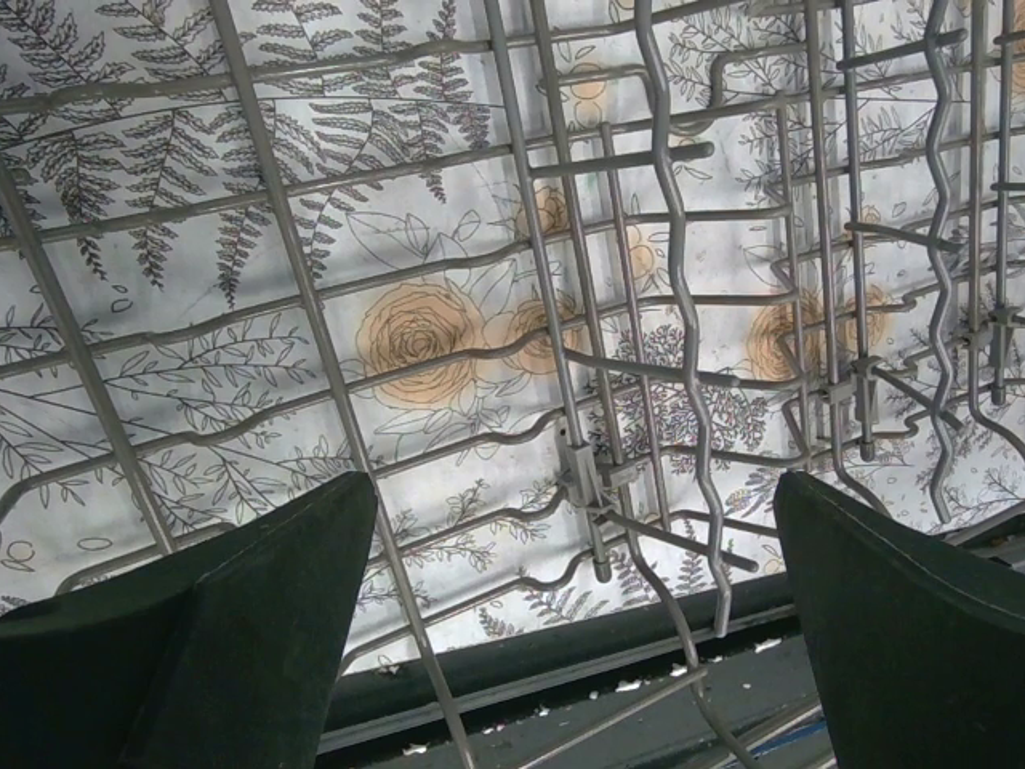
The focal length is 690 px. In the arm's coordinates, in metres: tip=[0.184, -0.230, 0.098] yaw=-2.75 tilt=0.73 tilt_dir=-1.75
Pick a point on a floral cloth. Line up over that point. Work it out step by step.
Floral cloth: at (146, 367)
Spot straight below the gripper: (461, 382)
Gap right in the image ≈ -0.086 m
Gap up in the image ≈ 0.014 m
Image right, in the arm's axes = (cos(yaw), sin(yaw)) = (cos(-2.75), sin(-2.75)) = (-0.924, -0.382)
Image up, in the arm's axes = (-sin(yaw), cos(yaw)) = (0.382, -0.924)
Move = gap right · image right + gap up · image up = -0.086 · (-0.924, -0.382) + 0.014 · (0.382, -0.924) = (0.085, 0.020) m
New position = tip + move = (0.184, -0.230) + (0.085, 0.020) = (0.269, -0.210) m
Distance to move = √(0.085² + 0.020²) = 0.087 m
Lined up to begin with (within 0.02 m)? 0.087 ≥ 0.02, so no
